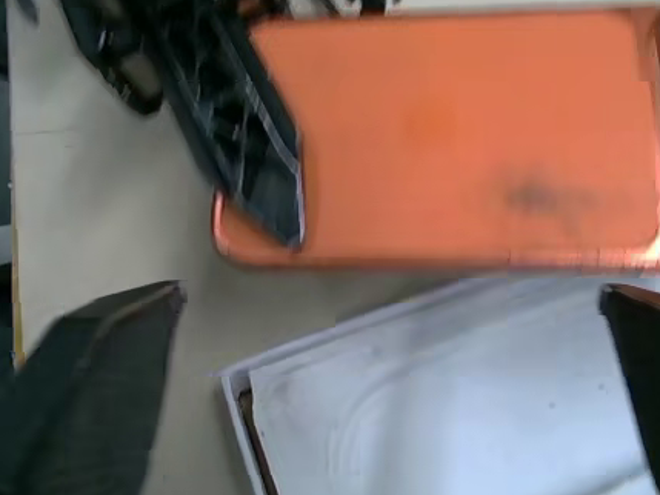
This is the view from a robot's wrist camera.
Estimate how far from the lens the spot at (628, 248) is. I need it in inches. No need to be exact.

~6 inches.

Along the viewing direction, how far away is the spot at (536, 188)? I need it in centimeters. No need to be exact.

~15 centimeters.

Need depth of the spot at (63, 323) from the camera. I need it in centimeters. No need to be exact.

~7 centimeters.

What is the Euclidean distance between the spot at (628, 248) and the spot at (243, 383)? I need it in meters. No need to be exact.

~0.14 meters.

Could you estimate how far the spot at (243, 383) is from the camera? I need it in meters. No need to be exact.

~0.22 meters.

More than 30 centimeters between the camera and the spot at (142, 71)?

No.

